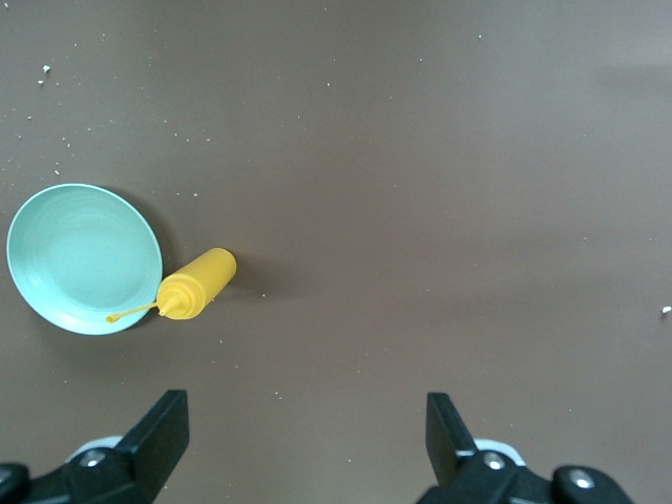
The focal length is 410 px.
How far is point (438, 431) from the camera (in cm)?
13.0
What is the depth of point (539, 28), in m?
0.471
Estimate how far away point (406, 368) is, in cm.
56.4
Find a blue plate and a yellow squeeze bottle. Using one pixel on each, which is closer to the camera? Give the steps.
Blue plate: at (82, 251), depth ≈ 53.1 cm
Yellow squeeze bottle: at (187, 291), depth ≈ 39.1 cm
Compare the depths: 39.1 < 53.1
Answer: yellow squeeze bottle
